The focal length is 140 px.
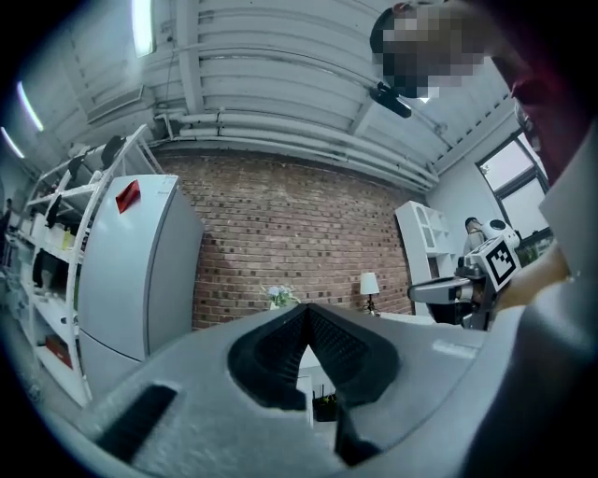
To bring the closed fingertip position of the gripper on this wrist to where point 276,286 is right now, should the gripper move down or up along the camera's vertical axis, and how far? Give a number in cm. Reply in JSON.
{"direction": "down", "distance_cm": 32.5}

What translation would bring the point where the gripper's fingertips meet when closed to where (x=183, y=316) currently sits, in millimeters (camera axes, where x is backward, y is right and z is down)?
(-526, -714, 429)

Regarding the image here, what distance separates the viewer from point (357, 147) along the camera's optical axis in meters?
1.47

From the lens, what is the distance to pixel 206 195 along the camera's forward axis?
1.13 metres

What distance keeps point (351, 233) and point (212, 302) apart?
136.6cm

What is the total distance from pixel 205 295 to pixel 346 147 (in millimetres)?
2002

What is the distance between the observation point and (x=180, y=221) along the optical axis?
63.6cm

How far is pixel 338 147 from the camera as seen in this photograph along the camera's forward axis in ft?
4.65

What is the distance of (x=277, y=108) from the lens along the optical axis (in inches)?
49.79

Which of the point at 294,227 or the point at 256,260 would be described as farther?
the point at 294,227

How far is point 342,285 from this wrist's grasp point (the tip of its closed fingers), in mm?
1188

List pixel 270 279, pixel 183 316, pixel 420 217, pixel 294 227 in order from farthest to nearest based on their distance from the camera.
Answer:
pixel 420 217
pixel 294 227
pixel 270 279
pixel 183 316

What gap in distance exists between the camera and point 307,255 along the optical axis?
1192mm

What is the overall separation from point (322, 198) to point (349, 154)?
0.67 meters

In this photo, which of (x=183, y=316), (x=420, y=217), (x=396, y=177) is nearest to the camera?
(x=183, y=316)

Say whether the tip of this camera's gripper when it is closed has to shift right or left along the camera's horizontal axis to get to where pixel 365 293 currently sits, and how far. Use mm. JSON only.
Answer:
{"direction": "right", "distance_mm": 506}

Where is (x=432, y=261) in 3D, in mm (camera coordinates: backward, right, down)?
(-1577, 1874, 357)

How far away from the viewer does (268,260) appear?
109.4 cm

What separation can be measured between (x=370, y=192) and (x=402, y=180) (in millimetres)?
907

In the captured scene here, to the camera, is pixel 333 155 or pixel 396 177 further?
pixel 396 177

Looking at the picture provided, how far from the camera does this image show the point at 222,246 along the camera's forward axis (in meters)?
1.03

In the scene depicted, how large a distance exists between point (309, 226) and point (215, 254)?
2.739 ft

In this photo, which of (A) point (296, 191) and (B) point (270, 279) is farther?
(A) point (296, 191)

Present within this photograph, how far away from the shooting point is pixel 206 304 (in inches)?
33.75

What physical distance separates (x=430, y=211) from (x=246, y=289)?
2.37 meters

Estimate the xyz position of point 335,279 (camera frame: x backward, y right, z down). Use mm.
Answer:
(-1183, 303, 372)

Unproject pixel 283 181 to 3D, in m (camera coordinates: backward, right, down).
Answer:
(-1.387, -0.180, -0.571)
